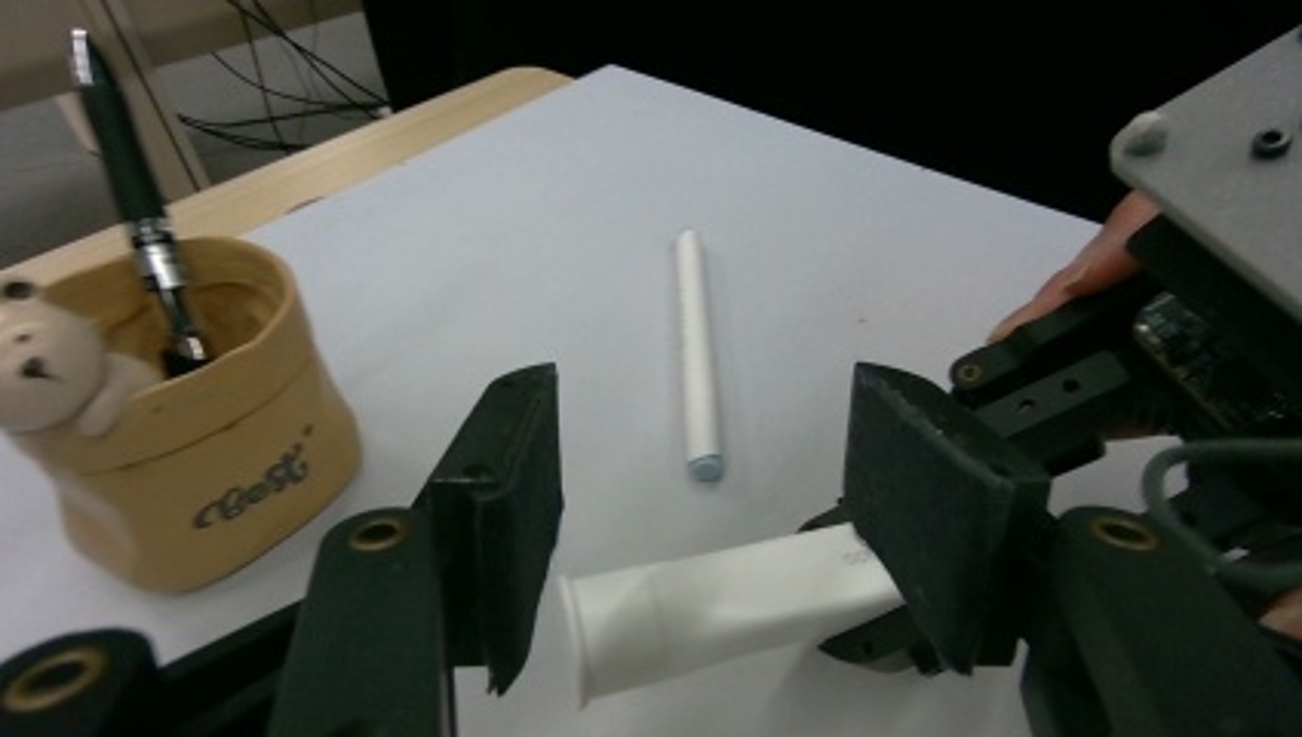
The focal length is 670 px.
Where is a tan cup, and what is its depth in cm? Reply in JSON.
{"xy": [185, 440], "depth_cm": 17.0}
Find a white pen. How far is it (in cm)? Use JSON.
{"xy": [698, 351], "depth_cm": 27.2}
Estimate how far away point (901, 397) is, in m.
0.087
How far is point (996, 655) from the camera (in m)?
0.074
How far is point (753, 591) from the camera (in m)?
0.141
